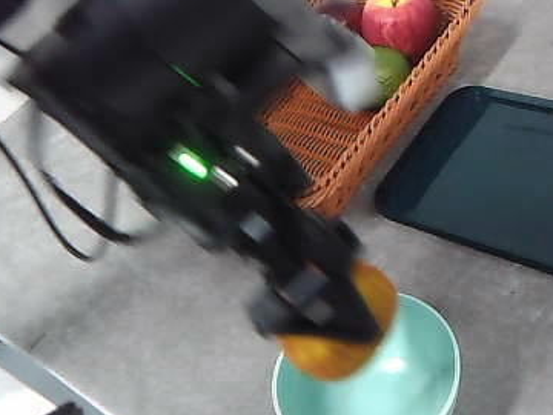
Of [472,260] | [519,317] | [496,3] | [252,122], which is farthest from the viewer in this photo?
[496,3]

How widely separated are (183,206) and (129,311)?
325 millimetres

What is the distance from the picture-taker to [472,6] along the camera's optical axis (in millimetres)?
614

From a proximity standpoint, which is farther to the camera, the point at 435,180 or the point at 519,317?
the point at 435,180

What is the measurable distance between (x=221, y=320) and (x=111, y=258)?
15.0 centimetres

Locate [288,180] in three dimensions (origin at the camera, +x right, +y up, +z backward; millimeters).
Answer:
(5, 12, -312)

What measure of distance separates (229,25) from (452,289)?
30.9 centimetres

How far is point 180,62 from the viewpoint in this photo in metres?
0.266

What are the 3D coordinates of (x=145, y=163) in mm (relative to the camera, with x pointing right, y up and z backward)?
(-54, 18, -295)

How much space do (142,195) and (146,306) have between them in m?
0.302

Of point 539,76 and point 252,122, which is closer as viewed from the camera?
point 252,122

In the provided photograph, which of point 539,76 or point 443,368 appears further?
point 539,76

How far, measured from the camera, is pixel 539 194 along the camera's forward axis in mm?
525

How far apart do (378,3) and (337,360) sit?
40.2 centimetres

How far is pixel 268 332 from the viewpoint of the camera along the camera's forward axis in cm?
33.3

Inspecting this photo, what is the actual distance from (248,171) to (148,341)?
1.030 feet

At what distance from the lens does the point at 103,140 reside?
0.949 feet

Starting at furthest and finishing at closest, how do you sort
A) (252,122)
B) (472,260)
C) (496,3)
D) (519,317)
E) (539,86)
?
(496,3) → (539,86) → (472,260) → (519,317) → (252,122)

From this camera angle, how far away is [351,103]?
0.318 metres

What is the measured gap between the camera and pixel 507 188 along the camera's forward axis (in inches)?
21.27

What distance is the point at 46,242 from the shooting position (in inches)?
27.63

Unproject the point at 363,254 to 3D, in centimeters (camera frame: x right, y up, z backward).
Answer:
(7.0, -3.8, -55.2)

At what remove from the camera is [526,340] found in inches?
17.82
